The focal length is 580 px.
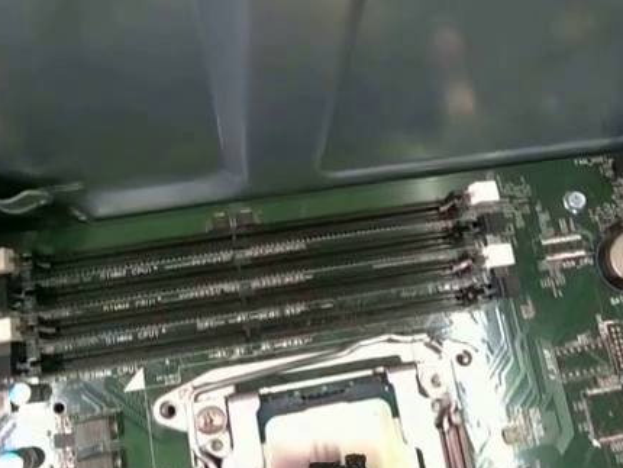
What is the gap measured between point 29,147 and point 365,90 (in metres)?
0.083

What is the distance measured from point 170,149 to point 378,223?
2.87 inches

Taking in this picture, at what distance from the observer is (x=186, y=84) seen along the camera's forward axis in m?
0.126

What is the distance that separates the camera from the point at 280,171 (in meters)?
0.180

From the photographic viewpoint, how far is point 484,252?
0.178 metres

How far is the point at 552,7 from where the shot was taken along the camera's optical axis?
0.117 meters

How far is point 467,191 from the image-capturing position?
18.5cm

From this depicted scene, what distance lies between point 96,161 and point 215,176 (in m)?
0.037

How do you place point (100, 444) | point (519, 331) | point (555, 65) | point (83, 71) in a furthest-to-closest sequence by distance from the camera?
point (519, 331) → point (100, 444) → point (555, 65) → point (83, 71)

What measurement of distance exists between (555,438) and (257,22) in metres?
0.156

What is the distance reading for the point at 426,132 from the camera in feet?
0.556

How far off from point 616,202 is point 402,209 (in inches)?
3.14

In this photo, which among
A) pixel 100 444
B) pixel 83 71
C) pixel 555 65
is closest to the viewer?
pixel 83 71

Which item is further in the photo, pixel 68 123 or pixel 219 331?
pixel 219 331

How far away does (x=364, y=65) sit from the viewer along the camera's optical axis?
127mm

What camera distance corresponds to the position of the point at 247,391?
172mm

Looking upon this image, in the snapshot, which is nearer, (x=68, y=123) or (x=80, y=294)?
(x=68, y=123)

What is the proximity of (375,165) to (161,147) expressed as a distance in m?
0.071

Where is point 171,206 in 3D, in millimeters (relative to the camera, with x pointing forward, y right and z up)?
(190, -46, 9)

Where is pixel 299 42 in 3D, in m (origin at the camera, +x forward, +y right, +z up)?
(0.114, -0.002, 0.037)

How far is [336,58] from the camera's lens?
0.122 metres

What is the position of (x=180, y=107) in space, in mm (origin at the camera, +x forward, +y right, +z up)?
(135, -30, 29)

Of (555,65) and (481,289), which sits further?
(481,289)
